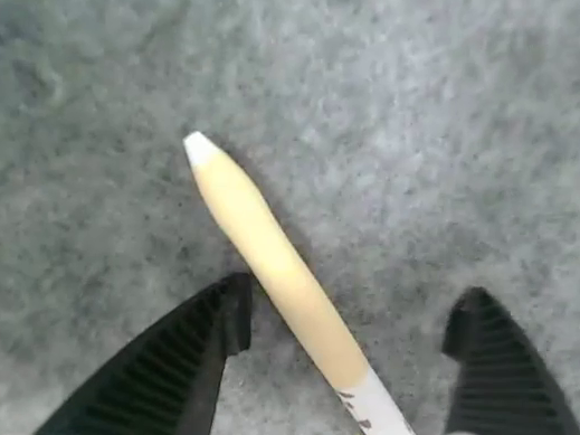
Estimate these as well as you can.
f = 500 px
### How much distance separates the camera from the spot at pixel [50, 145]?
10.4 cm

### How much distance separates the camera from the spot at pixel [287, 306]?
11.5 cm

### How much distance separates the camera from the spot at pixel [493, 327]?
10.5 cm

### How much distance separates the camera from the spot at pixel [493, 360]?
9.7 cm

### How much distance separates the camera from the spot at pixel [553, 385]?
8.9 cm

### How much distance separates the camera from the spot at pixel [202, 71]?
10.3 cm

